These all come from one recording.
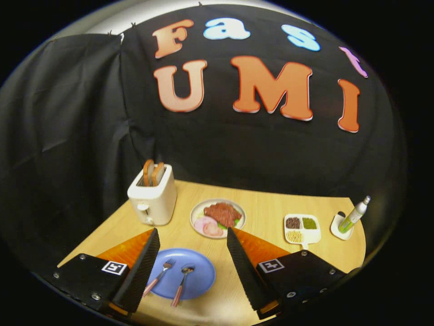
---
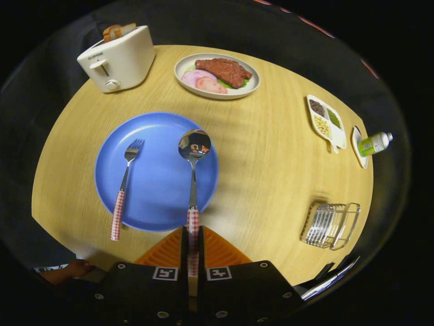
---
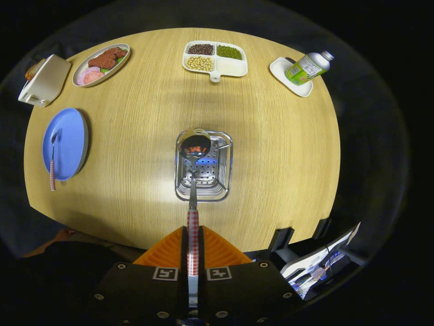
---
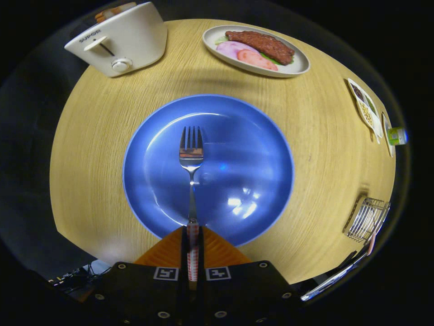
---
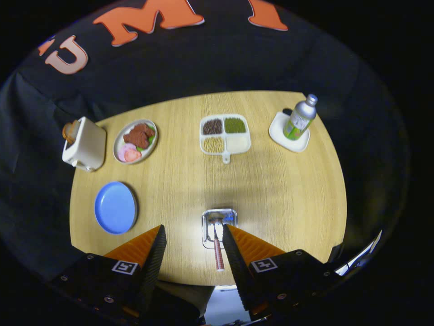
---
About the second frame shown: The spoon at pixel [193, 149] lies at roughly 186 mm from the camera.
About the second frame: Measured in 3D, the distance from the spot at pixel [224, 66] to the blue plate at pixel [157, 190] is 356 mm.
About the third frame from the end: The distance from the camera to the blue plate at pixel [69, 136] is 231 mm.
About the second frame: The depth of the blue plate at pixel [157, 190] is 219 mm.
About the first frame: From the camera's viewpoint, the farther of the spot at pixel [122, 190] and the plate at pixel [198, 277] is the spot at pixel [122, 190].
